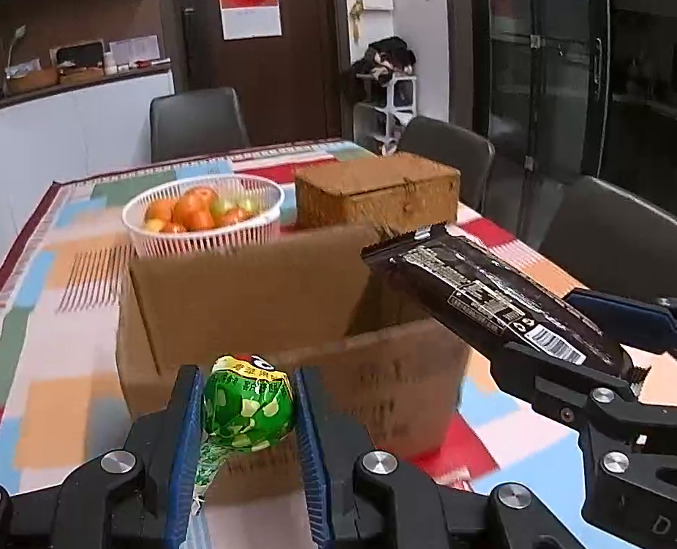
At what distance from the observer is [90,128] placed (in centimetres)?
167.4

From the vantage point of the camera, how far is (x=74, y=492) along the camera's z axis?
60mm

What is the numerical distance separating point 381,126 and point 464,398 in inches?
81.48

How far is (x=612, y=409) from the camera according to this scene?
110 millimetres

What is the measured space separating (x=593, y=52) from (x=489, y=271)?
1527mm

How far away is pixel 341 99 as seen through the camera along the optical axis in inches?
94.18

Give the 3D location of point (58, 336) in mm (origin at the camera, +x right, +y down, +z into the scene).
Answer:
(-339, 80, 471)

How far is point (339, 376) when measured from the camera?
26.3 centimetres

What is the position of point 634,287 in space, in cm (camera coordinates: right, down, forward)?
(47.8, 2.2, 60.5)

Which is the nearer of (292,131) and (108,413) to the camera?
(108,413)

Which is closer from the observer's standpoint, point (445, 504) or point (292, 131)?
point (445, 504)

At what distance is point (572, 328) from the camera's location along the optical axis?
15.7 cm

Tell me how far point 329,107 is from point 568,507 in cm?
252.4

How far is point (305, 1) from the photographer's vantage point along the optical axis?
86.50 inches

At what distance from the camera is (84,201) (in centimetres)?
90.6

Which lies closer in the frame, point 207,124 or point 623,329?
point 623,329

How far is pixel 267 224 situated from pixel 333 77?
2.067 metres
